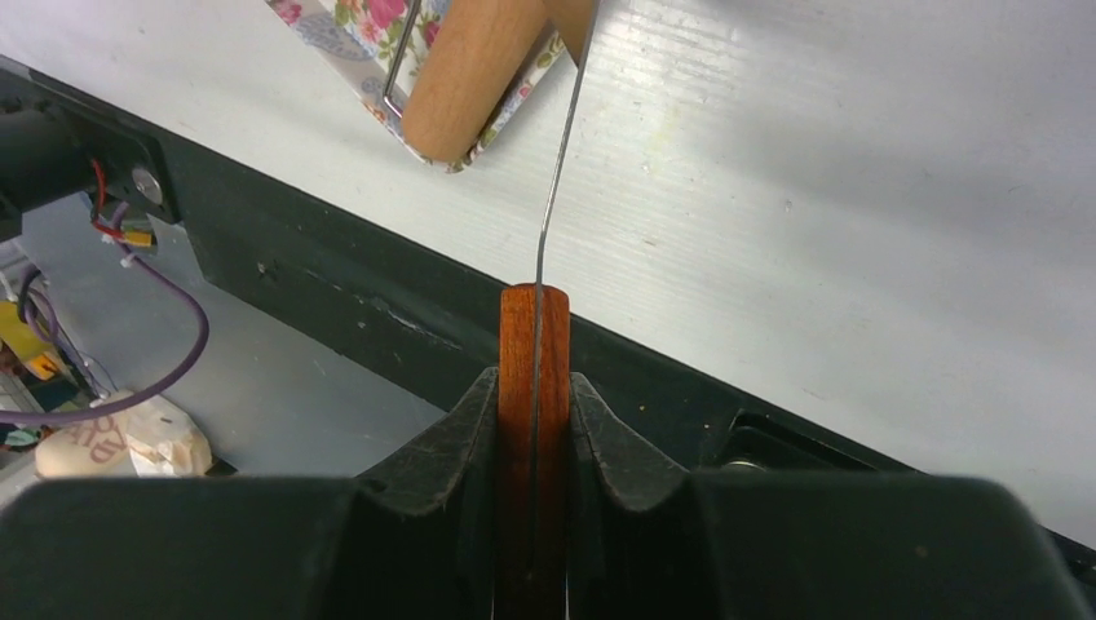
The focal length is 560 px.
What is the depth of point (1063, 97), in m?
0.152
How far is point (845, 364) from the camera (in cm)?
23.0
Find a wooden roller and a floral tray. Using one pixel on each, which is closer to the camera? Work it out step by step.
Wooden roller: pixel (489, 32), depth ≈ 18.7 cm
Floral tray: pixel (352, 29), depth ≈ 24.9 cm
Depths: 18.7 < 24.9
Answer: wooden roller
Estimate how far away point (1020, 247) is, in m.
0.176
